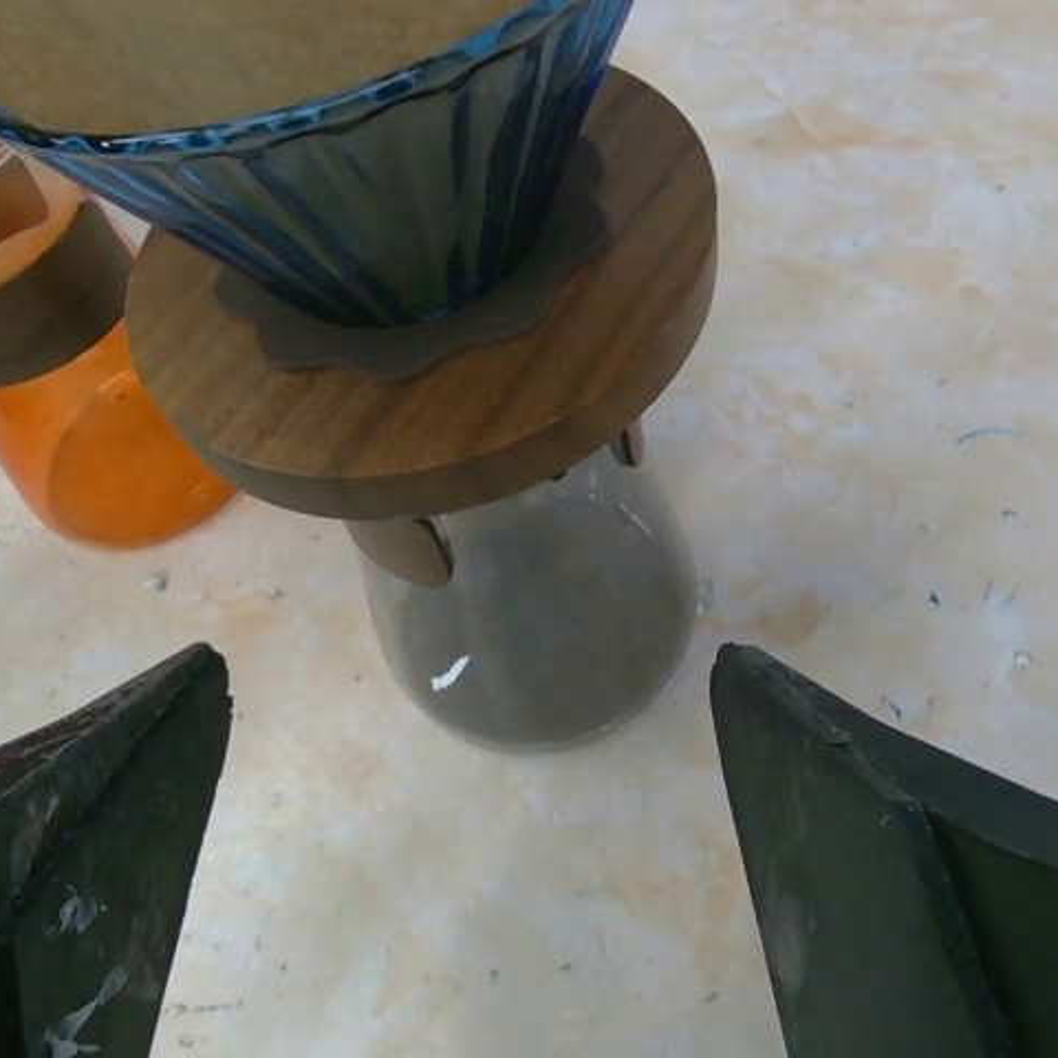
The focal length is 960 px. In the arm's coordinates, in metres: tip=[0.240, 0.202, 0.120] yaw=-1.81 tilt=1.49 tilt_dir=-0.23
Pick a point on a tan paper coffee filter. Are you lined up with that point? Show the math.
Tan paper coffee filter: at (89, 65)
Spot straight below the gripper: (561, 870)
Error right in the image ~ -0.020 m
Error up in the image ~ 0.020 m
Image right, in the arm's axes = (cos(yaw), sin(yaw)) = (cos(-1.81), sin(-1.81)) = (-0.237, -0.972)
Image up, in the arm's axes = (-sin(yaw), cos(yaw)) = (0.972, -0.237)
Move = error right * image right + error up * image up = -0.020 * (-0.237, -0.972) + 0.020 * (0.972, -0.237) = (0.024, 0.015) m
Goal = tip + move = (0.240, 0.202) + (0.024, 0.015) = (0.264, 0.217) m
Length of the move = sqrt(0.024**2 + 0.015**2) = 0.028 m
Lined up (within 0.02 m)? 0.028 >= 0.02, so no
